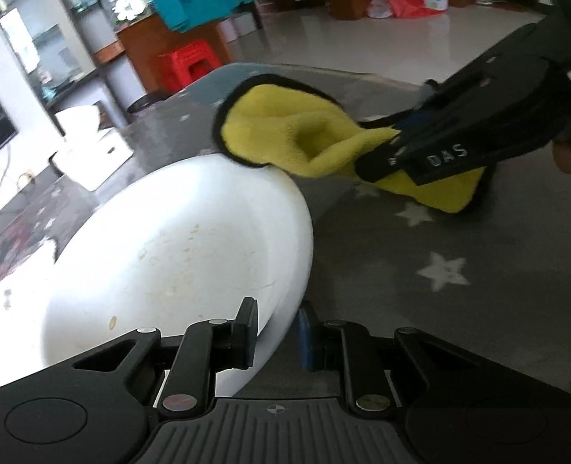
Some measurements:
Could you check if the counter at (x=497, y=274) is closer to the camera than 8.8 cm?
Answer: No
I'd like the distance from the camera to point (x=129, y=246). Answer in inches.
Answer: ~10.1 in
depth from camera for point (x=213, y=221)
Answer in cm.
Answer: ~24.1 cm
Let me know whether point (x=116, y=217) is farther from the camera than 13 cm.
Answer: Yes
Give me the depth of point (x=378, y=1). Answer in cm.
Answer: ~299.1 cm
